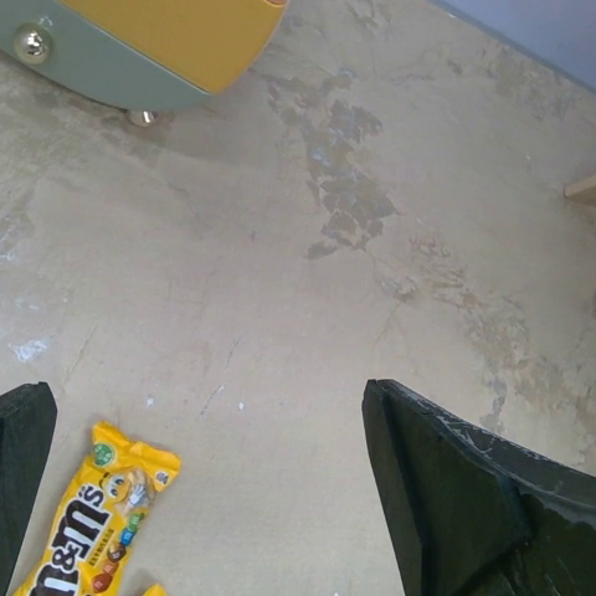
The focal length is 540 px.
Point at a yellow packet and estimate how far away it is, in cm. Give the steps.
Pixel: (129, 471)
Edges: (59, 508), (130, 542)
Span in the image = sqrt((130 - 59)**2 + (542 - 508)**2) = 79 px
Real span ~ 4.9 cm
Depth = focal length * real span / span in the image = 540 * 4.9 / 79 = 33.5 cm
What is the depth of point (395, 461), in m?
0.123
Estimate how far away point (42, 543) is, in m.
0.328
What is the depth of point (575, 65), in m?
0.696
